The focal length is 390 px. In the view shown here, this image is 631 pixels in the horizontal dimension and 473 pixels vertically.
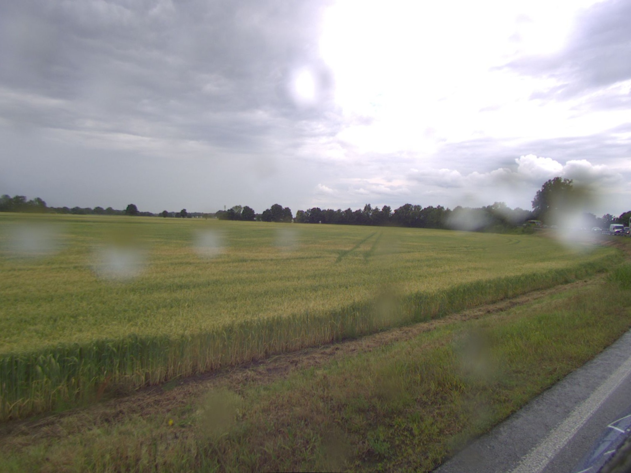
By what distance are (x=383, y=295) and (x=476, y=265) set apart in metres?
12.4

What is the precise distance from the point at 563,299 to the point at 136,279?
12324mm

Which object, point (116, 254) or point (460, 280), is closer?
point (460, 280)

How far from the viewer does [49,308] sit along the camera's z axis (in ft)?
25.7

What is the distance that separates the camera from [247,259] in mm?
21233

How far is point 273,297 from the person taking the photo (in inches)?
391

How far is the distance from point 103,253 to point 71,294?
46.5ft

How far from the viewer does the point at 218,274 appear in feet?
47.4

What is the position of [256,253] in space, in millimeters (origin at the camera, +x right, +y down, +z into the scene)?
(-3708, 1057, 24739)

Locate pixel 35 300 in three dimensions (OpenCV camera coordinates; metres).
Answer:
(-6.32, 1.40, 8.71)

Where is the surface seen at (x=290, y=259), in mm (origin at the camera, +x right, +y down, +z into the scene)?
(-1418, 1219, 21764)

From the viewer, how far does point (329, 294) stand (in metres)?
10.4

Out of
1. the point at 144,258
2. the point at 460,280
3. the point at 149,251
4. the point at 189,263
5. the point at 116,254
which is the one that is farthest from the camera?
the point at 149,251

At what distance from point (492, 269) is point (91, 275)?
56.5ft

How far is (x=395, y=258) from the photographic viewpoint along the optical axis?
25.0 metres

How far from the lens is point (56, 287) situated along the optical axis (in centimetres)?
1048

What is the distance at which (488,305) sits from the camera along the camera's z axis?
1147 centimetres

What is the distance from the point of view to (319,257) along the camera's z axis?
23576 millimetres

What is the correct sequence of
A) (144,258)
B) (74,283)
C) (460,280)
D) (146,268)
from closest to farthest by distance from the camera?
(74,283)
(460,280)
(146,268)
(144,258)

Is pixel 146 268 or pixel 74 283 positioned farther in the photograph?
pixel 146 268

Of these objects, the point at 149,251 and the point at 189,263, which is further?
the point at 149,251

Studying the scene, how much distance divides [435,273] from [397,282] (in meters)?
3.62

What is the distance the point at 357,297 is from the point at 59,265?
12.8 metres
